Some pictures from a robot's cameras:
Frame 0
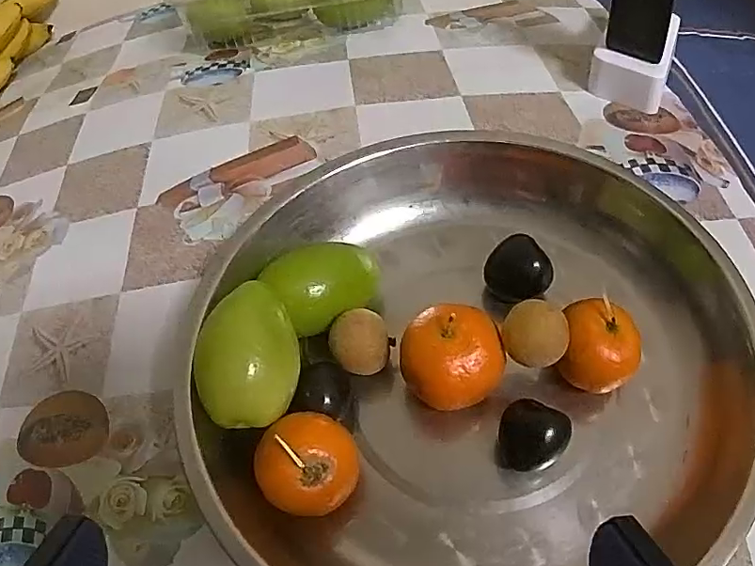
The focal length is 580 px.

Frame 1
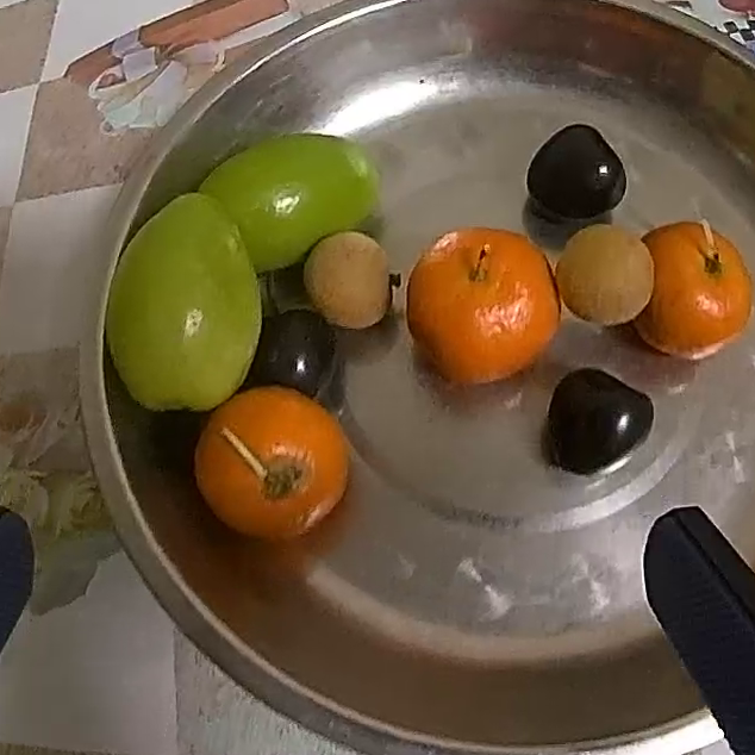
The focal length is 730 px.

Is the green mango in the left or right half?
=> left
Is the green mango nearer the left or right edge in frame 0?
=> left
